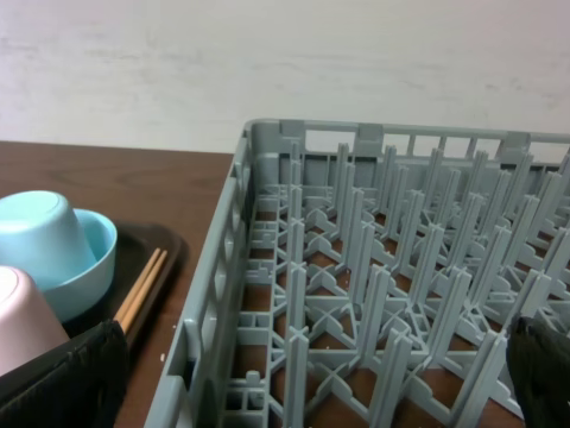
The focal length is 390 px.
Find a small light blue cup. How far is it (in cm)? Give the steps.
Location: (31, 232)
Edges: (10, 195), (53, 287)
Apparent span = sqrt((53 - 10)**2 + (287 - 195)**2) = 102 px
Physical span ~ 7.6 cm
Distance from the camera = focal length * physical span / apparent span = 390 * 7.6 / 102 = 29.1 cm
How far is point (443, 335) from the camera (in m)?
0.27
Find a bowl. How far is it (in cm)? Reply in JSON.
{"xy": [76, 295], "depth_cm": 28.6}
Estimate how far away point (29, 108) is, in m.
0.58
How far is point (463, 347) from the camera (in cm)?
29.6
